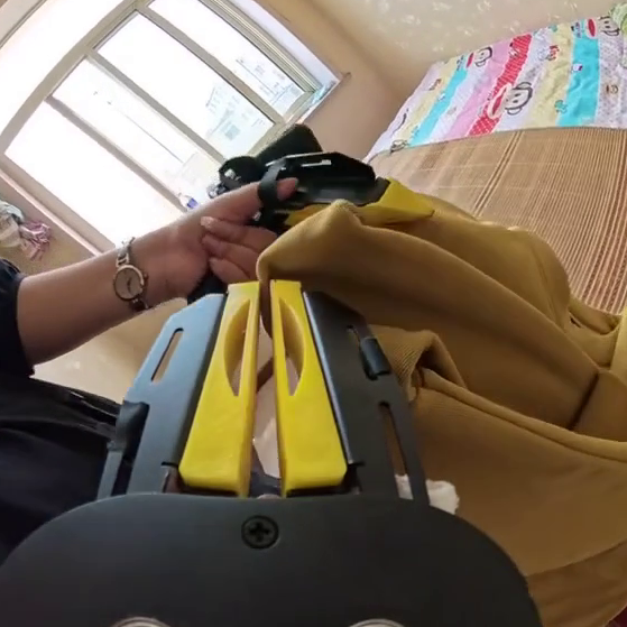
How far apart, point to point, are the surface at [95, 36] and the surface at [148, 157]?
108.4 centimeters
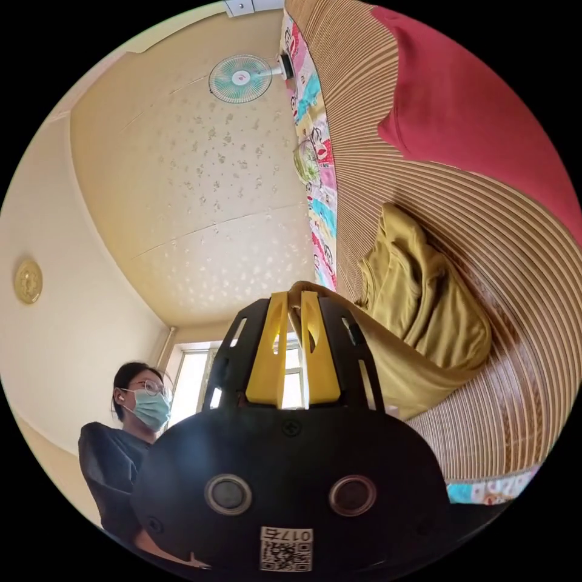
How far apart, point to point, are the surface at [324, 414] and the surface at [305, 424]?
0.7 centimeters
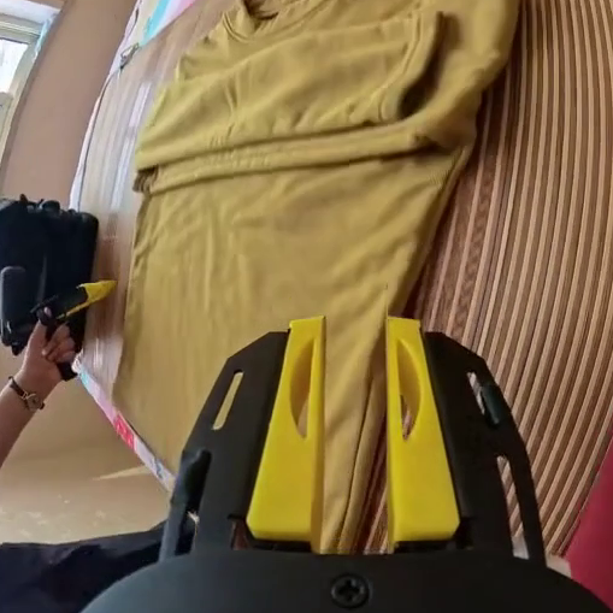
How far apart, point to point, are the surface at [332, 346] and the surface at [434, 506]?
22.9 centimeters
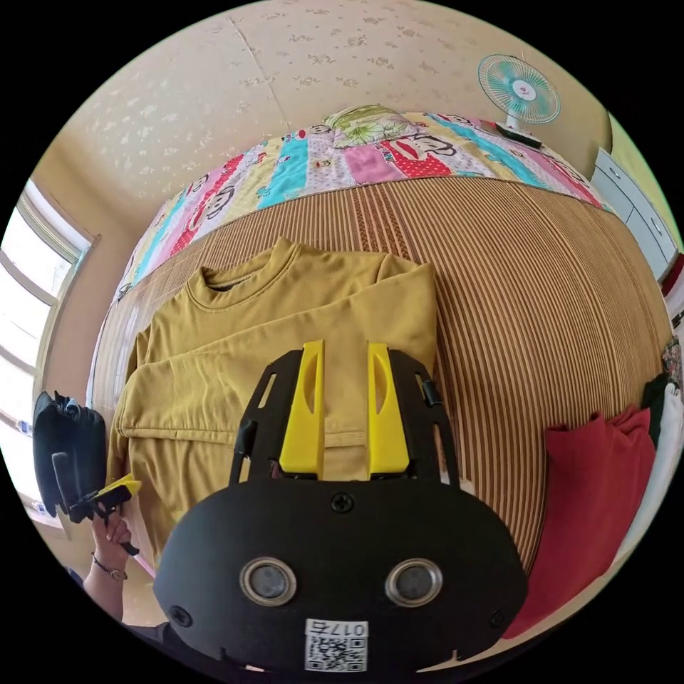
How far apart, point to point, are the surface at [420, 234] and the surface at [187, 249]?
64.3 centimeters
